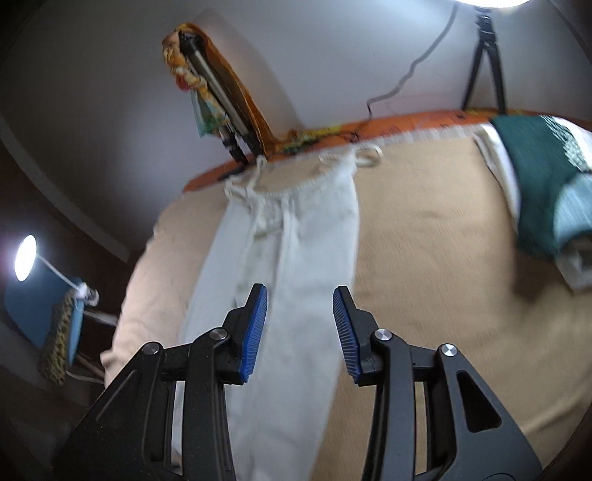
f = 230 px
**Question:** does the spot at column 115, row 210 exceed 19 inches in distance from the camera
Yes or no?
**Answer:** Yes.

**Question:** Distance of the spot at column 343, row 181 from the lens (inches)? Use a full sentence.
**Answer:** From where the picture was taken, the spot at column 343, row 181 is about 10.7 inches away.

**Question:** Checking: how far is the spot at column 104, row 242 from my camera right now (inches)? Use a full sentence.
**Answer:** Judging by eye, the spot at column 104, row 242 is 50.4 inches from the camera.

**Question:** Which one is farther, camera-wise: the spot at column 362, row 288 or the spot at column 212, row 241? Use a full sentence.
**Answer:** Of the spot at column 362, row 288 and the spot at column 212, row 241, the one with the larger depth is the spot at column 212, row 241.

**Question:** What's the spatial distance between the spot at column 362, row 288 and the spot at column 212, row 241 (inches)? Use a full sentence.
**Answer:** The distance of the spot at column 362, row 288 from the spot at column 212, row 241 is about 10.2 inches.

**Question:** I want to know how far the spot at column 429, row 124 is from the camera. Answer in inches. Use a full sentence.
**Answer:** Judging by eye, the spot at column 429, row 124 is 12.2 inches from the camera.

